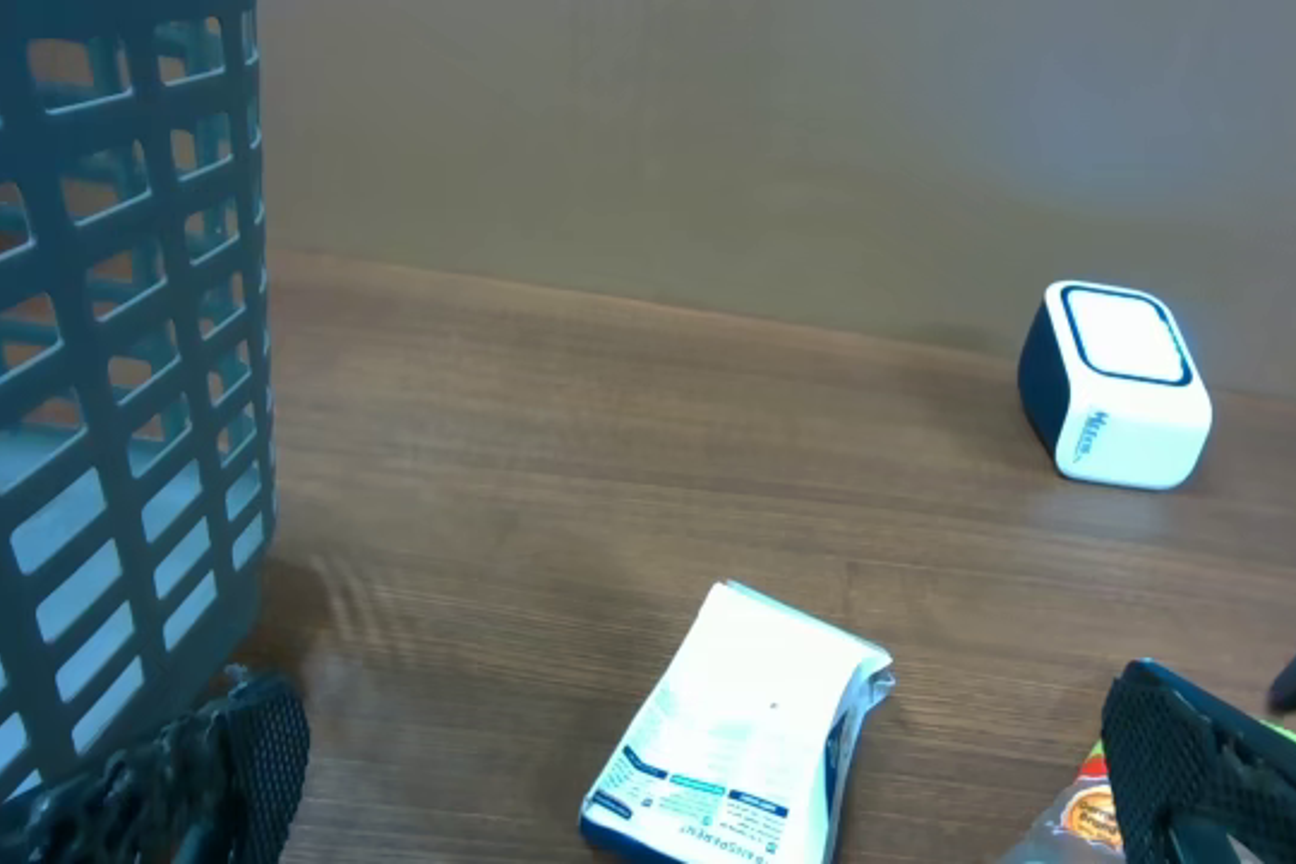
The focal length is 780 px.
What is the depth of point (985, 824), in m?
0.276
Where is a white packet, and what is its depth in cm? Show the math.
Position in the image: (721, 783)
Opposite edges: (643, 703), (840, 792)
Apparent size = √((840 - 643)² + (792 - 703)²) = 216 px
Real size ≈ 7.2 cm
Depth = focal length · real size / apparent size = 780 · 7.2 / 216 = 26.0 cm
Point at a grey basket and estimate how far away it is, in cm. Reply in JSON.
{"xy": [109, 454], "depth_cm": 18.8}
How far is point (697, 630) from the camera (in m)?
0.301
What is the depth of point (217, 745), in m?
0.077
